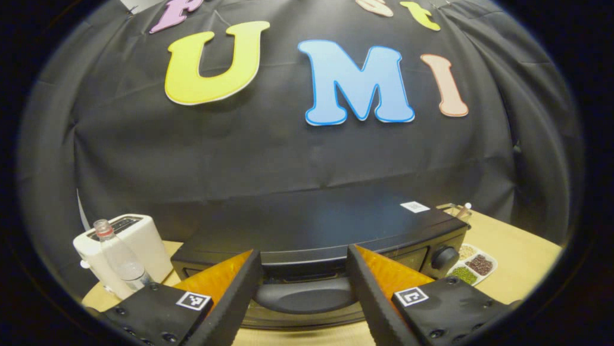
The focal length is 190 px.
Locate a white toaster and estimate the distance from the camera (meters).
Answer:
[147, 246], 0.271 meters

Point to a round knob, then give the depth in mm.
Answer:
(443, 257), 160 mm

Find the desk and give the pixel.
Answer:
(512,252)

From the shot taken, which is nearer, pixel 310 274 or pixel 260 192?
pixel 310 274

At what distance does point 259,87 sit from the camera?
1.474ft

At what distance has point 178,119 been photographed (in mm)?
418

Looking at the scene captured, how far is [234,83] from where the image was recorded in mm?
424

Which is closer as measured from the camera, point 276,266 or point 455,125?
point 276,266

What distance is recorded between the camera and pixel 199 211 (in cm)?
46.4

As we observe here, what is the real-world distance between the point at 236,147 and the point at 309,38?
0.446 meters

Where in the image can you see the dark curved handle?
[304,294]

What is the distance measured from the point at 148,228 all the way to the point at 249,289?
36.2 centimetres

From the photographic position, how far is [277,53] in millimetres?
448

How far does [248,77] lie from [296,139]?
0.766 ft

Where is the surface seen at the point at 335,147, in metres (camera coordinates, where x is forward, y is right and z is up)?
(0.495, 0.076, 0.075)

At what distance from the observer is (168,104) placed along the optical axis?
15.93 inches

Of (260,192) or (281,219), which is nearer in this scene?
(281,219)

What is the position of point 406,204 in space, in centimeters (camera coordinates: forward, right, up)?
(26.3, 15.4, -5.6)

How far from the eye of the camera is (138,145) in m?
0.400

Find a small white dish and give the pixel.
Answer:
(473,264)

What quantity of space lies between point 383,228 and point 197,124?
49.4cm

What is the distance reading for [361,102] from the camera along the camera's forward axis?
0.492m

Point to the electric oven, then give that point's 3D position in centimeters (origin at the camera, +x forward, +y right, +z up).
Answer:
[327, 234], at (20.3, 2.4, -7.8)
